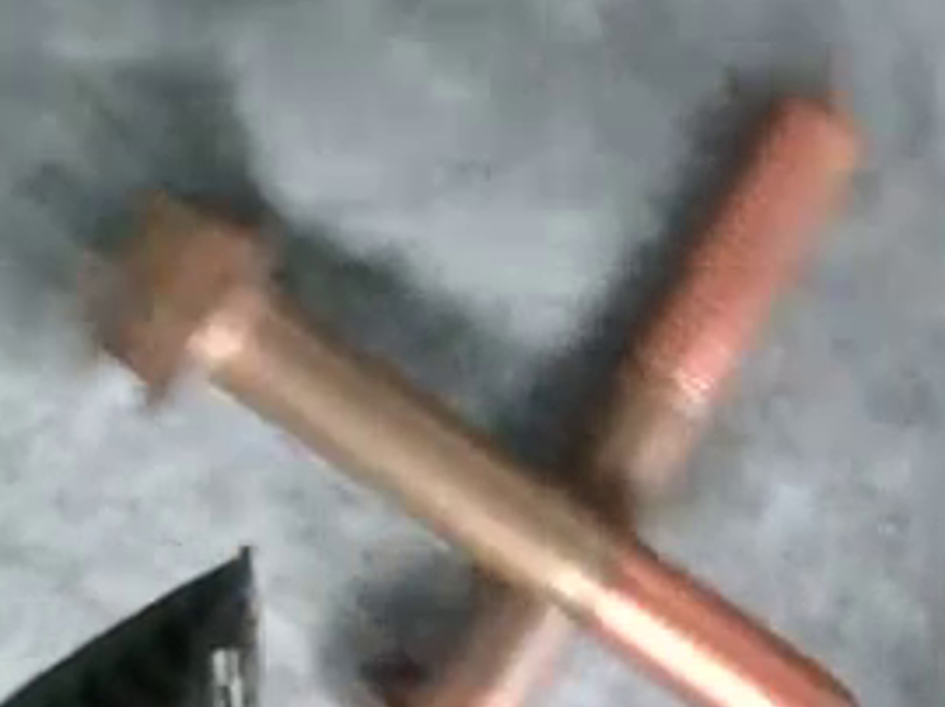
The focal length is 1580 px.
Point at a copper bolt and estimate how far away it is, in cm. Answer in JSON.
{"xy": [187, 299], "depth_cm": 12.8}
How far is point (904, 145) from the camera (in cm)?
14.9
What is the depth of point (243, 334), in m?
0.129
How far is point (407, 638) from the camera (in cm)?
15.5
